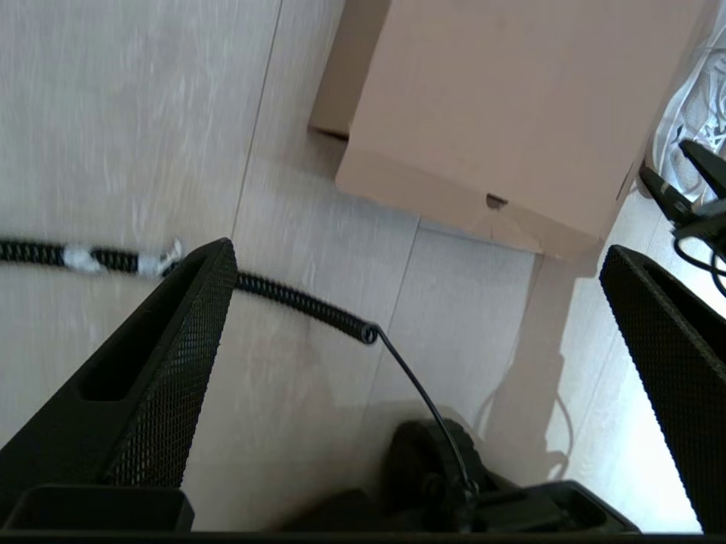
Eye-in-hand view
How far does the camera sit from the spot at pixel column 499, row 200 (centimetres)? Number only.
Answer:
46.3
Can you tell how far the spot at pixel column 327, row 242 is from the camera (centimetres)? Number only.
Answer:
55.9
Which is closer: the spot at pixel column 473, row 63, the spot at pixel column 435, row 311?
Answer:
spot at pixel column 473, row 63
